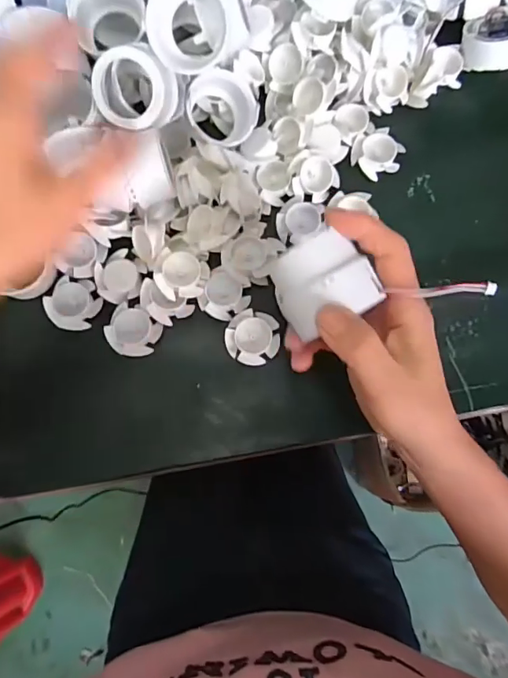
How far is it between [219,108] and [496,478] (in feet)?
1.11

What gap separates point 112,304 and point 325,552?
356mm

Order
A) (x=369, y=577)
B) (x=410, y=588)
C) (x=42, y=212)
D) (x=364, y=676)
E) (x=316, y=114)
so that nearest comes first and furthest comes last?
(x=42, y=212) → (x=364, y=676) → (x=316, y=114) → (x=369, y=577) → (x=410, y=588)

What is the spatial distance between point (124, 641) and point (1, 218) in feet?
1.56

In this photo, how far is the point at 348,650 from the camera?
12.49 inches

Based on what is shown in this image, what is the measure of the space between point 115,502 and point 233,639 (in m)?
0.74

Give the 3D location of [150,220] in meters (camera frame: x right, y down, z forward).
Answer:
(-0.080, -0.091, 0.367)

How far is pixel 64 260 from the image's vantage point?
0.37 meters

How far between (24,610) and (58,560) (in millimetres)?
104

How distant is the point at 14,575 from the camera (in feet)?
3.07

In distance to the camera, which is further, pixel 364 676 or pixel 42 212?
pixel 364 676

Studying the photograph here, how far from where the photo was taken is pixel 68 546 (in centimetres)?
101.7

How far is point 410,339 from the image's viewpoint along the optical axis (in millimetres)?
257

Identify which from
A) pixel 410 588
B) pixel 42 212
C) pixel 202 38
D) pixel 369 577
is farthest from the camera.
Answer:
pixel 410 588

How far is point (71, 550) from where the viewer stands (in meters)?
1.02

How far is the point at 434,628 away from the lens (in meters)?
1.03

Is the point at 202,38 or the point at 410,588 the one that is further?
the point at 410,588

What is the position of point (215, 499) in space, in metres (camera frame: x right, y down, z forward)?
(-0.045, 0.189, 0.560)

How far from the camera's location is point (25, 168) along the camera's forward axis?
0.692 ft

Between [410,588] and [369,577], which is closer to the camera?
[369,577]

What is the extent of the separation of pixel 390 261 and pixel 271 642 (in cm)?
28.1

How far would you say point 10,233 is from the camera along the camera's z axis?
21.2cm

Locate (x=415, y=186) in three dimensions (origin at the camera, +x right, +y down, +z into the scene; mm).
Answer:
(135, -127, 395)
